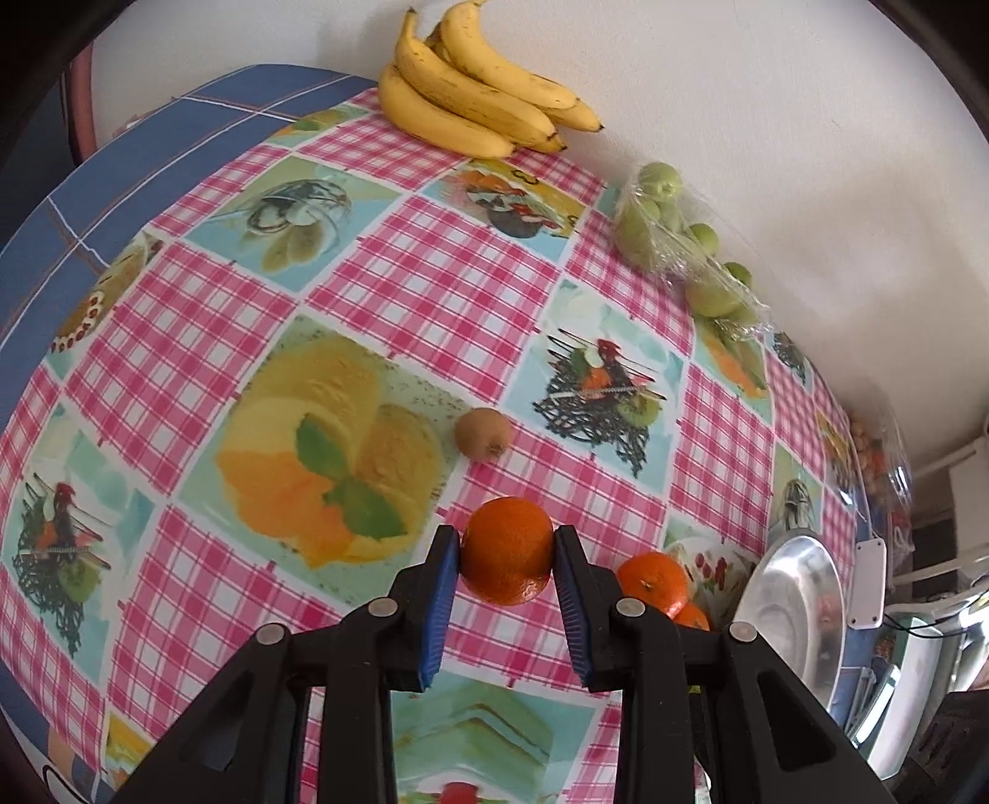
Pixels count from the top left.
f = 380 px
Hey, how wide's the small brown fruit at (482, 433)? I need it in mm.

25

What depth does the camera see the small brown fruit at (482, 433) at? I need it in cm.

16.9

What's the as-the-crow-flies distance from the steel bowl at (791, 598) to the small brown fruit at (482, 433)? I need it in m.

0.313

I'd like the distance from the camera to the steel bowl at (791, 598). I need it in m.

0.241

